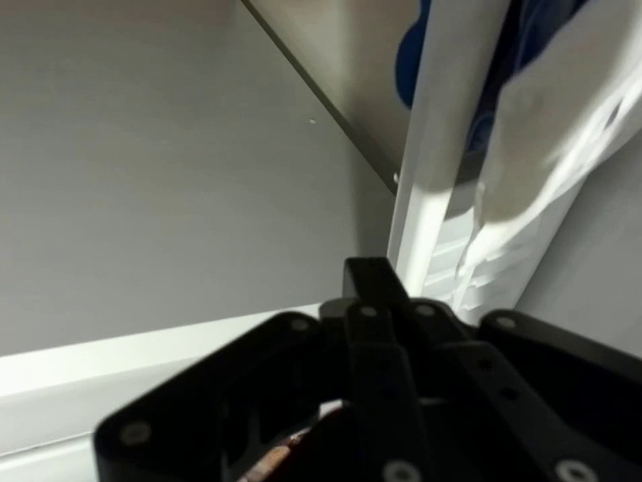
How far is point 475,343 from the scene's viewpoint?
0.357ft

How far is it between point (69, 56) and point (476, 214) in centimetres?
78.1

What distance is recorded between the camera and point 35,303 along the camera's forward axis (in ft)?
1.437

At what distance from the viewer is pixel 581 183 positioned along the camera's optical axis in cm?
33.2

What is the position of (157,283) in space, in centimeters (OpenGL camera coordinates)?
(-17.2, -4.5, -50.3)

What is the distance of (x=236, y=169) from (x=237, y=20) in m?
0.594

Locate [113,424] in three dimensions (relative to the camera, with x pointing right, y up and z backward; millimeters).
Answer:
(-37, -33, -85)

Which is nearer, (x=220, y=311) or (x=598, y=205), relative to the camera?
(x=598, y=205)

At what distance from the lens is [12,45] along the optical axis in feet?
2.383

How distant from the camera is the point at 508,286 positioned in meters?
0.423

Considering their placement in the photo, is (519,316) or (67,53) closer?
(519,316)

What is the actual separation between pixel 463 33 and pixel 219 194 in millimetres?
498

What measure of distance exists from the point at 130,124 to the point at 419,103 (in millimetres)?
566

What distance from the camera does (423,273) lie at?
310 millimetres

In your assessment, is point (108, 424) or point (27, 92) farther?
point (27, 92)

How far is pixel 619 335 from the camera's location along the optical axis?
0.368 meters

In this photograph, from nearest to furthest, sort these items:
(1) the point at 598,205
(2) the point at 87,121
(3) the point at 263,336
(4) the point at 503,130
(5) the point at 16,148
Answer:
1. (3) the point at 263,336
2. (4) the point at 503,130
3. (1) the point at 598,205
4. (5) the point at 16,148
5. (2) the point at 87,121

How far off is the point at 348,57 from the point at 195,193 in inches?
19.31

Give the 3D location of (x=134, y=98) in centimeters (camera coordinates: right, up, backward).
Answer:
(-28.7, 21.9, -73.5)

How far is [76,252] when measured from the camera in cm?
49.5

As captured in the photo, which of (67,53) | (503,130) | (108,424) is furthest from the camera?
(67,53)

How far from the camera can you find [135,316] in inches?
18.42

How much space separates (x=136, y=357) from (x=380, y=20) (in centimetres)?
70.1
